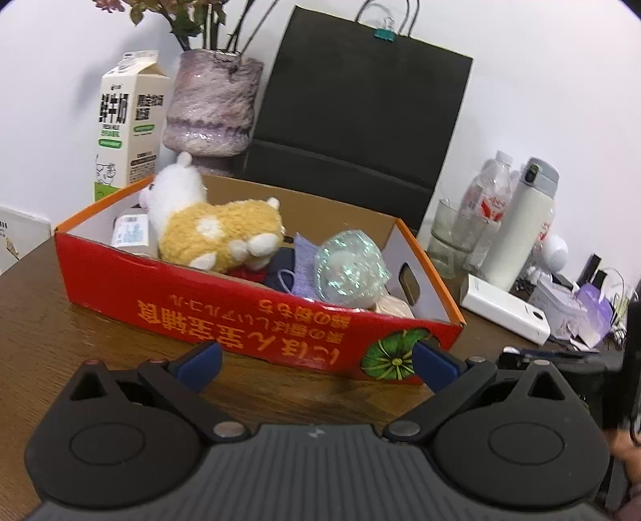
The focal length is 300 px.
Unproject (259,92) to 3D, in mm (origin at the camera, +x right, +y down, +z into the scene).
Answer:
(-92, -275, 405)

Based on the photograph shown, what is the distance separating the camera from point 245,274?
25.3 centimetres

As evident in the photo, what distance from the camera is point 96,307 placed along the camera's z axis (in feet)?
0.650

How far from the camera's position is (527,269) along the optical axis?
52.1 cm

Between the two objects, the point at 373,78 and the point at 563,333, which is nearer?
the point at 373,78

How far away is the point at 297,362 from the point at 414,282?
0.154 meters

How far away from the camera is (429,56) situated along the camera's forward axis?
0.299m

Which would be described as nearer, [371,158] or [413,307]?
[413,307]

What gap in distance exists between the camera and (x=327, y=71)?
0.324 meters

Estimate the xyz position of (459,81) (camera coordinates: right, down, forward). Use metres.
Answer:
(0.183, -0.241, 0.300)

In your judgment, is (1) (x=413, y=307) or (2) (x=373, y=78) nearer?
(1) (x=413, y=307)

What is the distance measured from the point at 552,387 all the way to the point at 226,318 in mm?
185

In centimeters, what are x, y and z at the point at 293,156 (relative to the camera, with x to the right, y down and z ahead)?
(-3.2, -14.7, 37.3)

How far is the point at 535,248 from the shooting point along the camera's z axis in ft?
1.600

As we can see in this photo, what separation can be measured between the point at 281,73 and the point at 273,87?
0.072ft

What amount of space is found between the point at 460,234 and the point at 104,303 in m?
0.442

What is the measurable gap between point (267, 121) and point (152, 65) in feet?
0.580

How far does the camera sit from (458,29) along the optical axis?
1.131 feet

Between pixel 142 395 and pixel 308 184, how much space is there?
1.148 feet

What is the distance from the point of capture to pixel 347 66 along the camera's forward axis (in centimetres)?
32.2

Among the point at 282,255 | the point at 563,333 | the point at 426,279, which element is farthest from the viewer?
the point at 563,333

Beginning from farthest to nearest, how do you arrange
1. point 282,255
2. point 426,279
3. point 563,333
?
point 563,333 → point 282,255 → point 426,279

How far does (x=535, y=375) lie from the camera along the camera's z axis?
7.3 centimetres
